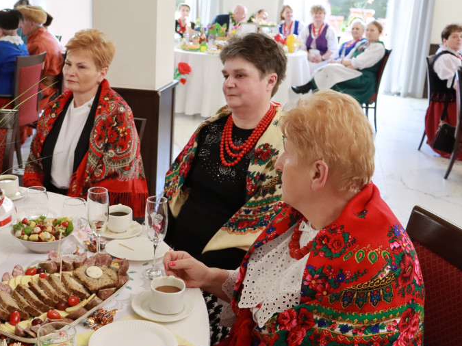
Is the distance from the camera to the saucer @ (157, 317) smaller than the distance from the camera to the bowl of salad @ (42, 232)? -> yes
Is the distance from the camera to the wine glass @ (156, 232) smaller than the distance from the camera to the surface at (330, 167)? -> no
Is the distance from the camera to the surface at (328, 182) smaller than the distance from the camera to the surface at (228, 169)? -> yes
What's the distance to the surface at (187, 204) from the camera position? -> 2.61 meters
